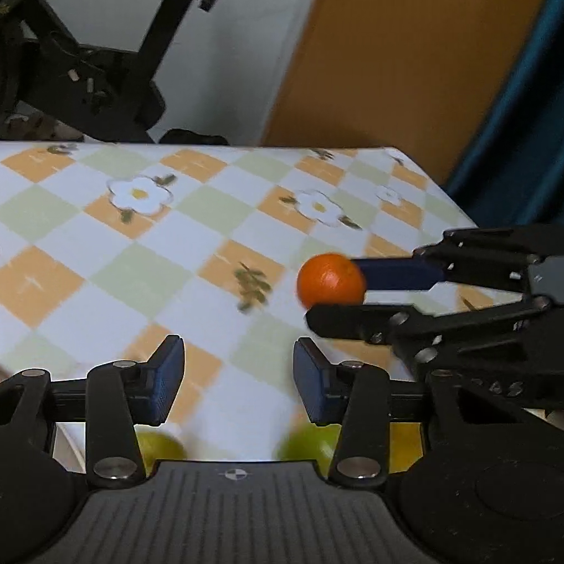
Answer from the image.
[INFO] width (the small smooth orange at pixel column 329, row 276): 3.2cm
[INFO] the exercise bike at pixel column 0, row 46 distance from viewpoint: 81.5cm
